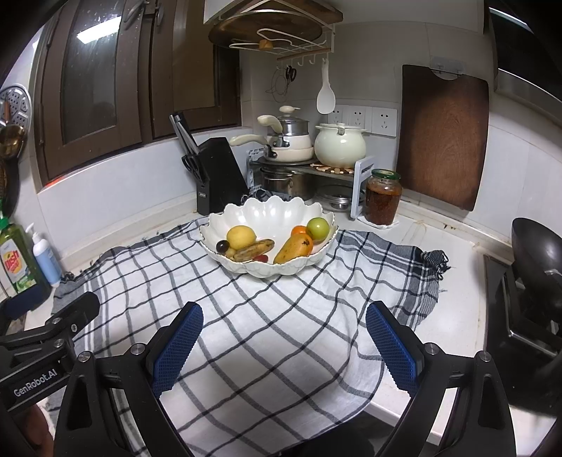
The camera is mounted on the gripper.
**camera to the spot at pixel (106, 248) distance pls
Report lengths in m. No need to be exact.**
0.48 m

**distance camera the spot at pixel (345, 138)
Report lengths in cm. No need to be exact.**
54 cm

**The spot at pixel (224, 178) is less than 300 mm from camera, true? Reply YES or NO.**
NO

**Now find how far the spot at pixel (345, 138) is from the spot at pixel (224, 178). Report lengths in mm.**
366 mm

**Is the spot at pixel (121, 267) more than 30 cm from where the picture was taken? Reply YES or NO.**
YES

